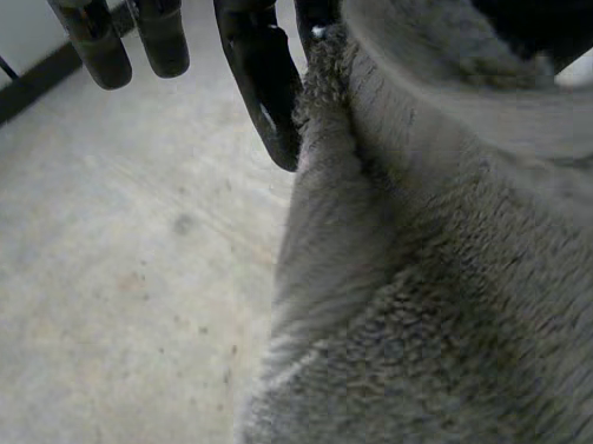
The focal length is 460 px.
1. What distance is point (77, 146) from the camera at?
106.9 cm
2. What distance is point (216, 150) from the camera at?
93.1 cm
3. What distance is point (211, 245) from the camera at?
79.1 cm
4. What distance is point (109, 100) from the camera at?
115.0 cm
5. What distance is point (28, 432) from the camera at?
68.1 cm
6. What distance is point (65, 329) from the camera at?
77.1 cm
7. Give an estimate of the distance between point (77, 146) and point (65, 329).
47.6 cm
